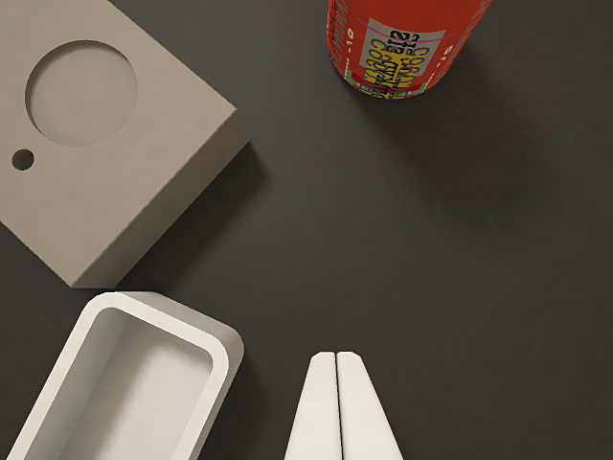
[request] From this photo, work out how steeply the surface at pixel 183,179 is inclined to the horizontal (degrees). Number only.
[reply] 90
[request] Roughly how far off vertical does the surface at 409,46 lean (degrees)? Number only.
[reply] 0
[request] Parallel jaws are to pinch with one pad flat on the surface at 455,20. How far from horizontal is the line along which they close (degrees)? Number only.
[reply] 0
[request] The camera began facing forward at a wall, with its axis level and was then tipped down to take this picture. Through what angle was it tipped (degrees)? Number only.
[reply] 82
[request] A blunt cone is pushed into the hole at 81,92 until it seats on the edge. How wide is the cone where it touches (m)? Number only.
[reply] 0.047
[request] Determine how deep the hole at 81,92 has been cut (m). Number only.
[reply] 0.003
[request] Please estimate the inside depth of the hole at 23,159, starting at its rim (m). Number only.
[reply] 0.008
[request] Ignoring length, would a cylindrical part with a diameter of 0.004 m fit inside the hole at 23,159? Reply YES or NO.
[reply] YES
